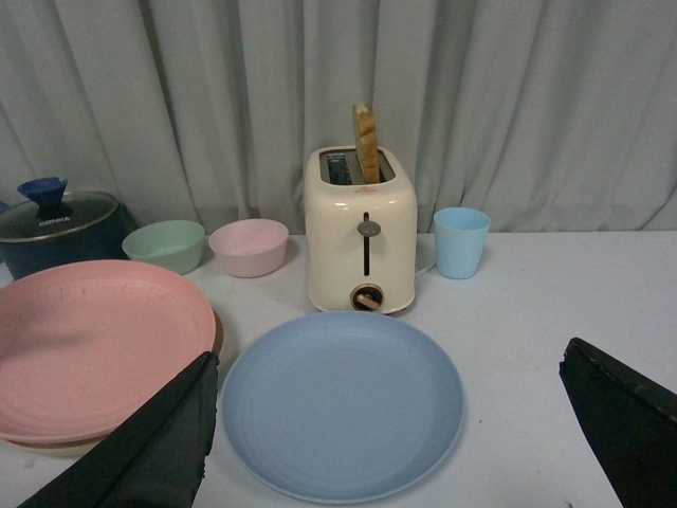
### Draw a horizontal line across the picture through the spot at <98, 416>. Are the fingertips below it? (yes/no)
No

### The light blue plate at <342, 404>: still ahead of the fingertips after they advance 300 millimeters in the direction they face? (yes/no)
No

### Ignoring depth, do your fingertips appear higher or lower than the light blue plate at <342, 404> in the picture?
Higher

